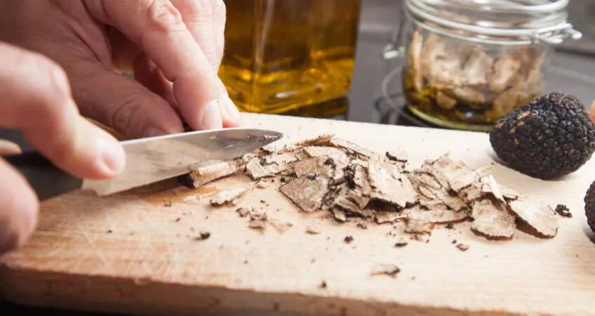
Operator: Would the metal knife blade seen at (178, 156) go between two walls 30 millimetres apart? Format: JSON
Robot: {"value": true}
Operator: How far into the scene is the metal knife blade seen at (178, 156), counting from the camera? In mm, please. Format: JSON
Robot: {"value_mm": 376}
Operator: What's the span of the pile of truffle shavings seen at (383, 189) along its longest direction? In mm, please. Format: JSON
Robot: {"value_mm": 158}
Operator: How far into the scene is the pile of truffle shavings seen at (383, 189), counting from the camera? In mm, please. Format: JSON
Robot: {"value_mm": 383}
